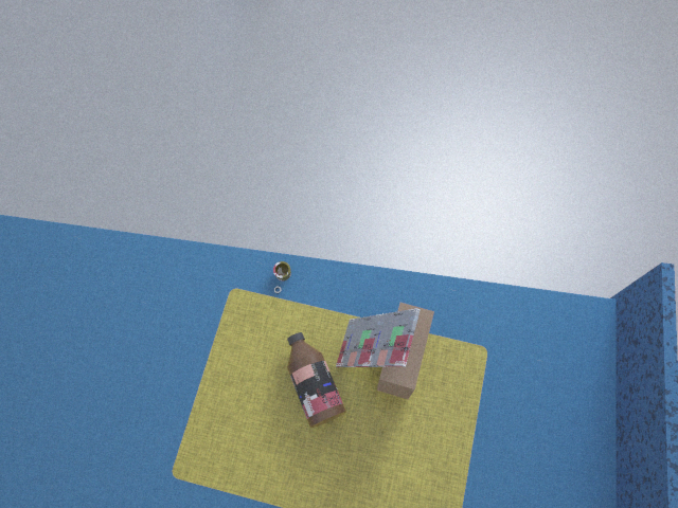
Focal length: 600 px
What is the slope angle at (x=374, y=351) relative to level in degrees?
60
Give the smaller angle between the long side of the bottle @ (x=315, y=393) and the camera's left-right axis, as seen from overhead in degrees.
67
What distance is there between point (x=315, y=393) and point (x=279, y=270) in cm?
26.6
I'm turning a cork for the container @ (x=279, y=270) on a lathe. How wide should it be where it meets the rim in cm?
2.6
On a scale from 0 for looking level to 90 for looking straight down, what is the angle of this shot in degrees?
70
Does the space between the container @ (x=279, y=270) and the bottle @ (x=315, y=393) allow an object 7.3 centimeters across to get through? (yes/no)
Yes
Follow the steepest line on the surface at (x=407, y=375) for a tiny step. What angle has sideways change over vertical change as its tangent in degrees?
90
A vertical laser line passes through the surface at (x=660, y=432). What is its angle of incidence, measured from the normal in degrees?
90
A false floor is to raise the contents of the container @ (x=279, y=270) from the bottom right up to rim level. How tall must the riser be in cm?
2.0
